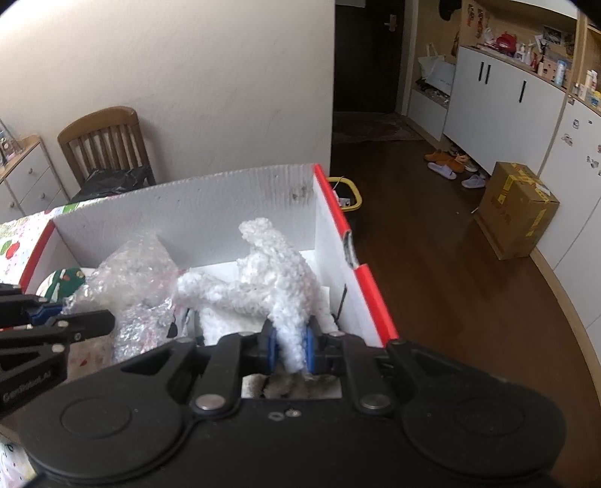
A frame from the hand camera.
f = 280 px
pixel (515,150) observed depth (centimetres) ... 121.2
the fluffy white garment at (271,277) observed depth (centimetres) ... 14.3
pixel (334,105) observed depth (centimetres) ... 242.3
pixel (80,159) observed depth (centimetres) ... 91.4
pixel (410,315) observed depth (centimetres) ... 108.5
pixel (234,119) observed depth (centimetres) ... 98.3
